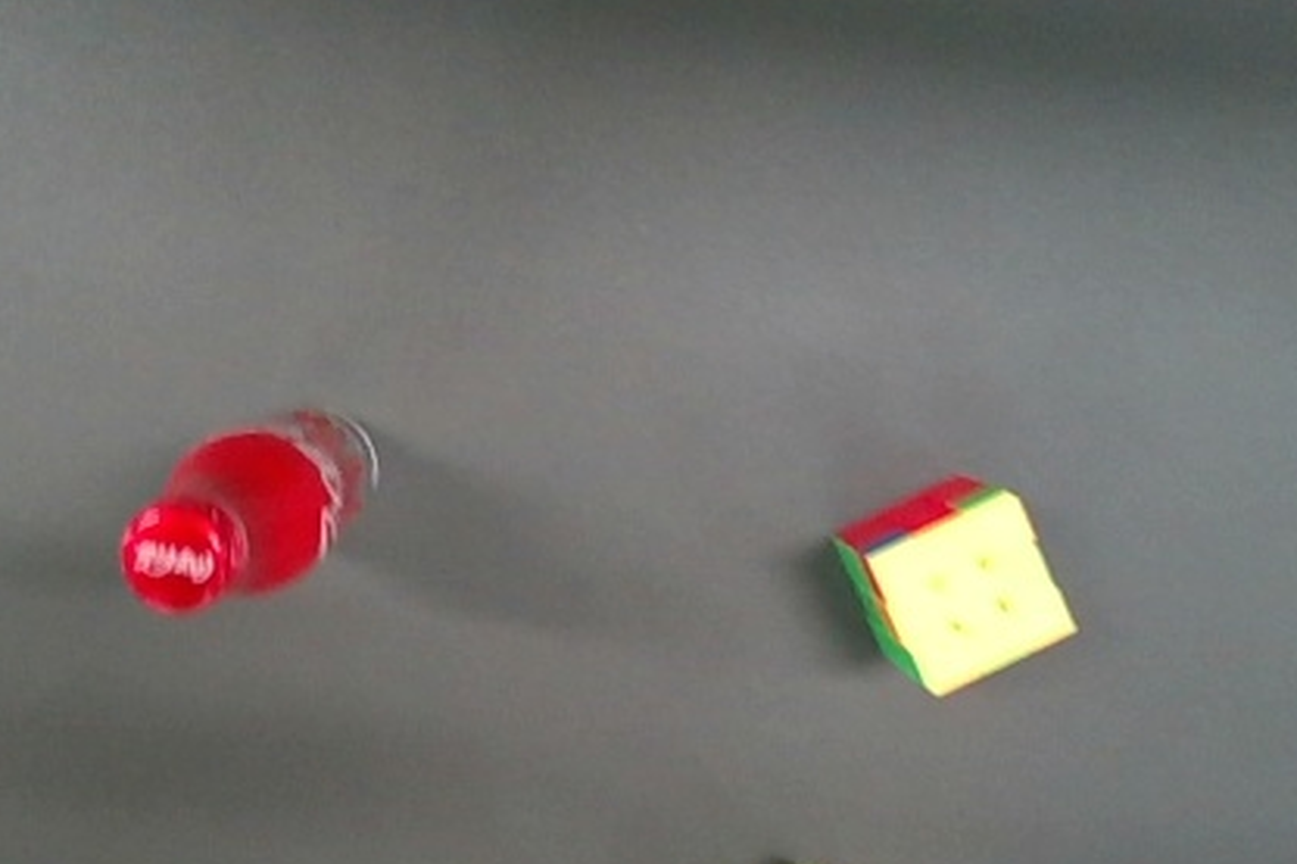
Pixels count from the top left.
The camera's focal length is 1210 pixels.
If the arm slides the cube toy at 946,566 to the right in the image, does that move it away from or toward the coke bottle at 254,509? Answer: Away from
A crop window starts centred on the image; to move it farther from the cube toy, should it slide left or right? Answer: Left
